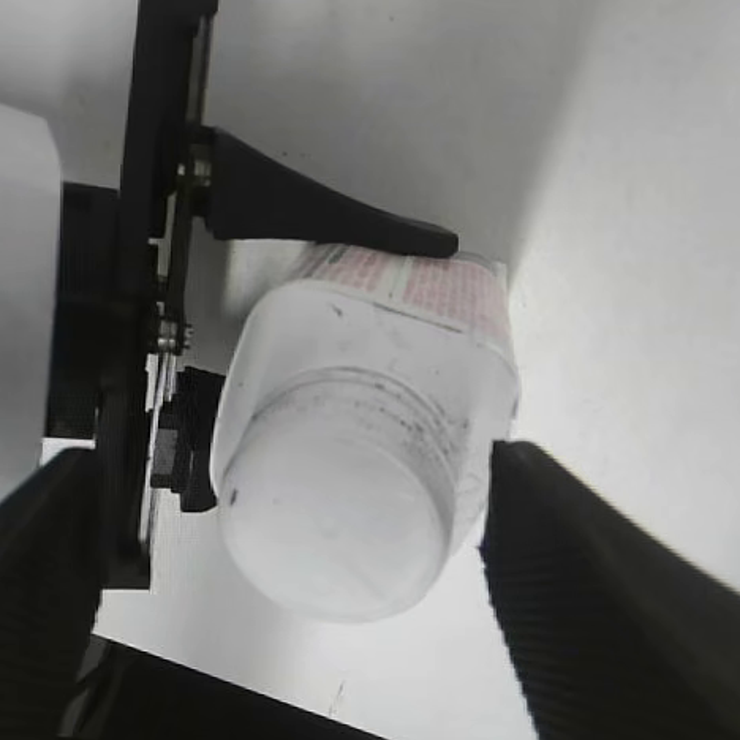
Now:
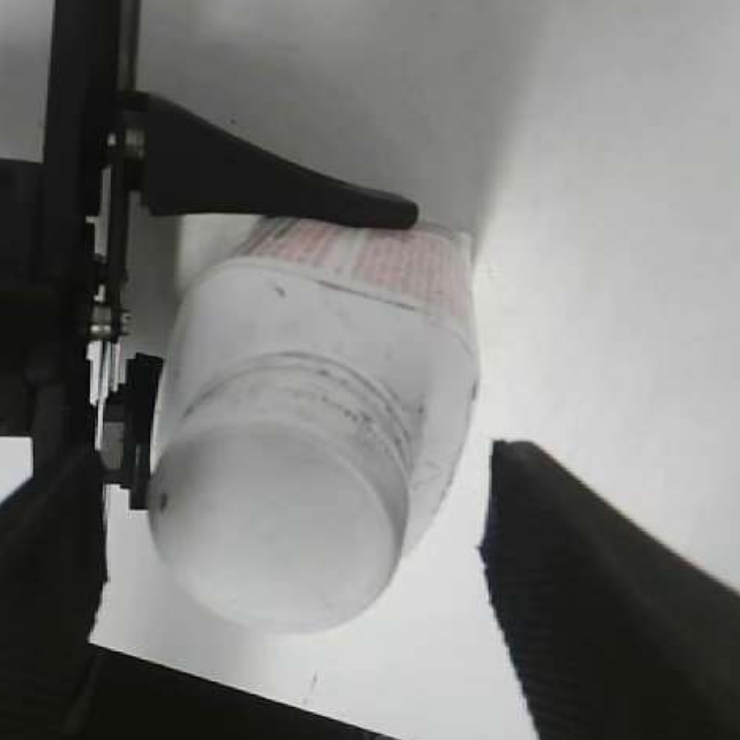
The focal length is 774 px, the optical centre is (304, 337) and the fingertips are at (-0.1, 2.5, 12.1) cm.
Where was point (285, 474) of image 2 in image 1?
[346, 476]
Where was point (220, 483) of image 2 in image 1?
[285, 482]
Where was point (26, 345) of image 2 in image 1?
[100, 354]
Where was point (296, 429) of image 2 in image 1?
[357, 435]
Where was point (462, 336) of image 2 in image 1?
[504, 357]
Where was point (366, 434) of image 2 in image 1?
[419, 442]
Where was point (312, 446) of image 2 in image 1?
[372, 451]
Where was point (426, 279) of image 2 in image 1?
[469, 304]
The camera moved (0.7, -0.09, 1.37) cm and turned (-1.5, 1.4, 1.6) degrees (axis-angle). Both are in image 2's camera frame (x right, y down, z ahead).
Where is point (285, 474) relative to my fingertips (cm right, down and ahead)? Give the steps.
Same point in image 1: (346, 476)
Lens distortion: small
Corrected for the turn = (346, 476) rotated by (1.5, -1.4, -1.6) degrees = (330, 454)
Parallax in x = 330 − 285 = 45 px
Pixels from centre = 330 − 304 = 26 px
Depth = (focal length × move right − pixels from centre × move ahead) ÷ parallax = (774 × 0.7 − 26 × 1.37) ÷ 45 = (541.8 − 35.62) ÷ 45 = 506.18 ÷ 45 = 11.2 cm
Right of the camera = (x − centre x) × depth ÷ focal length = (285 − 304) × 11.2 ÷ 774 = -0.3 cm
Down from the camera = (y − centre y) × depth ÷ focal length = (474 − 337) × 11.2 ÷ 774 = 2.0 cm
From the fingertips = (right, down, depth) − fingertips = (-0.3, 2.0, 11.2) − (-0.1, 2.5, 12.1) = (-0.2, -0.5, -0.9) cm
Between the fingers? yes
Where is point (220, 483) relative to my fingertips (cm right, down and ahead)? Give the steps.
Same point in image 1: (285, 482)
Lens distortion: small
Corrected for the turn = (285, 482) rotated by (1.5, -1.4, -1.6) degrees = (270, 462)
Parallax in x = 270 − 220 = 50 px
Pixels from centre = 270 − 304 = -34 px
Depth = (focal length × move right − pixels from centre × move ahead) ÷ parallax = (774 × 0.7 − (-34) × 1.37) ÷ 50 = (541.8 − (-46.58)) ÷ 50 = 588.38 ÷ 50 = 11.8 cm
Right of the camera = (x − centre x) × depth ÷ focal length = (220 − 304) × 11.8 ÷ 774 = -1.3 cm
Down from the camera = (y − centre y) × depth ÷ focal length = (483 − 337) × 11.8 ÷ 774 = 2.2 cm
From the fingertips = (right, down, depth) − fingertips = (-1.3, 2.2, 11.8) − (-0.1, 2.5, 12.1) = (-1.2, -0.3, -0.3) cm
Between the fingers? yes
